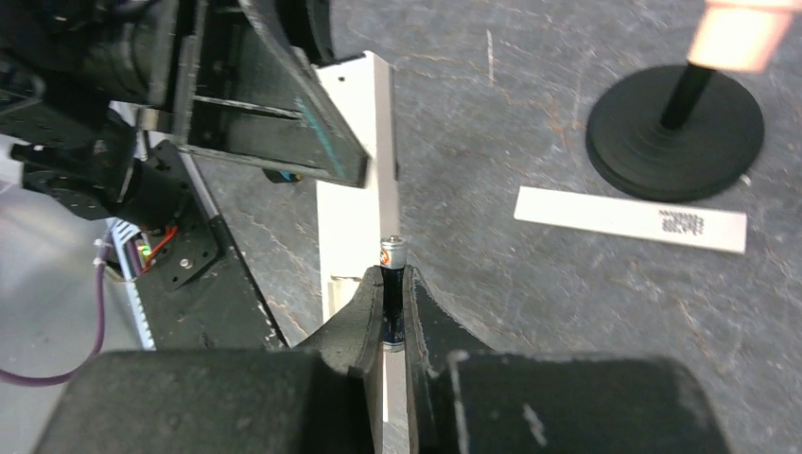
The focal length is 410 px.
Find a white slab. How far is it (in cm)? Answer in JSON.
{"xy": [708, 229], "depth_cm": 27.7}
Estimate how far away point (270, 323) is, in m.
0.367
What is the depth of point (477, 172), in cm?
35.5
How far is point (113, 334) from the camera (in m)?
0.418
